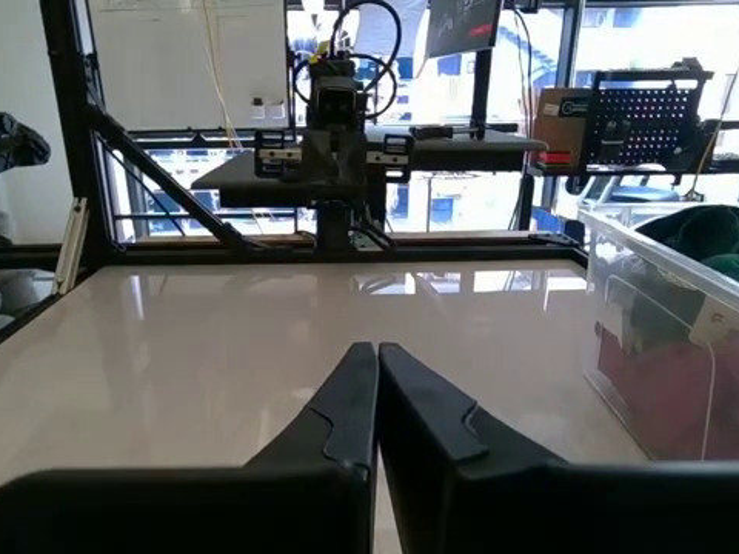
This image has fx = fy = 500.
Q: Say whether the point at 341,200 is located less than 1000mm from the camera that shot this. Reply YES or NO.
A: YES.
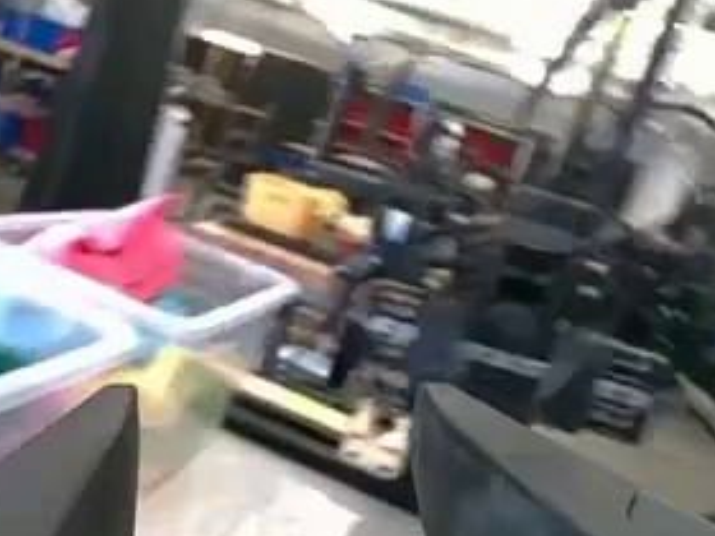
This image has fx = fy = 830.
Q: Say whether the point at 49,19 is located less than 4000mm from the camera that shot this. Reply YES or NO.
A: NO.
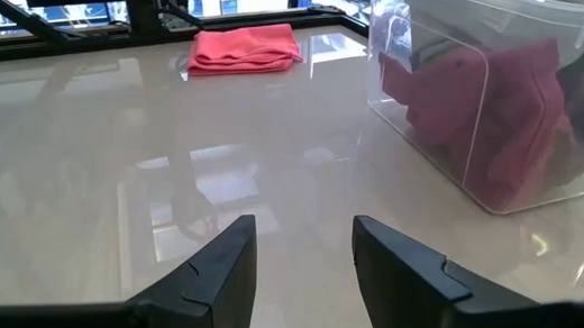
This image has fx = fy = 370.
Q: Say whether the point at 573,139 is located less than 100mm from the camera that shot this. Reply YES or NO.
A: NO.
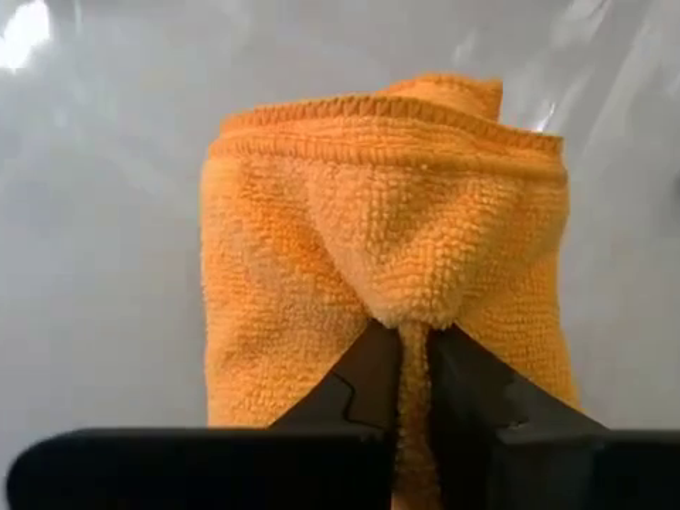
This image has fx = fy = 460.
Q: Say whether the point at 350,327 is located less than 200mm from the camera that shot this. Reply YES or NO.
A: YES.
